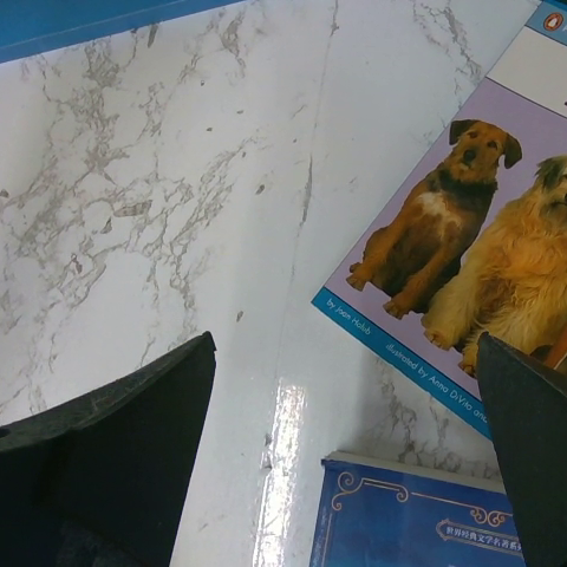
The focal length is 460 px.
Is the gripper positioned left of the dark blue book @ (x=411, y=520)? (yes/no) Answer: yes
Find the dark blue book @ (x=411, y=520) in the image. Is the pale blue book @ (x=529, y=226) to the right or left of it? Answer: right
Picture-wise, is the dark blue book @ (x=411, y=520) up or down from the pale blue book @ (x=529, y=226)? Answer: down
